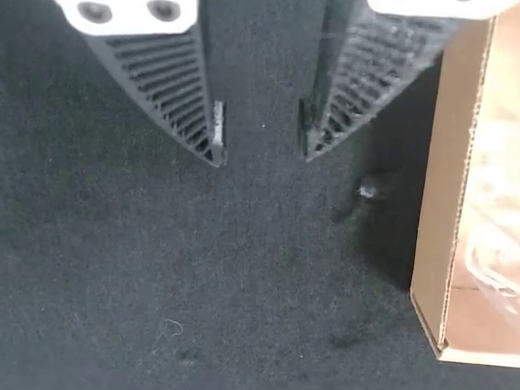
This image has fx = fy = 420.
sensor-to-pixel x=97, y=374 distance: 24 cm
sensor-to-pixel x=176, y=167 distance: 20 cm
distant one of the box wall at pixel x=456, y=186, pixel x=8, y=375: Pixel x=8, y=375
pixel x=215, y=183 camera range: 20 cm
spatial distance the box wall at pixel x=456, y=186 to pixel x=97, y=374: 21 cm
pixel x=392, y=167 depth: 19 cm
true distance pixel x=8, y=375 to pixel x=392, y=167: 24 cm
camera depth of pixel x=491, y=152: 19 cm
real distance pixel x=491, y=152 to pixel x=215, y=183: 13 cm
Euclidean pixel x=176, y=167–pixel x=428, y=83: 12 cm
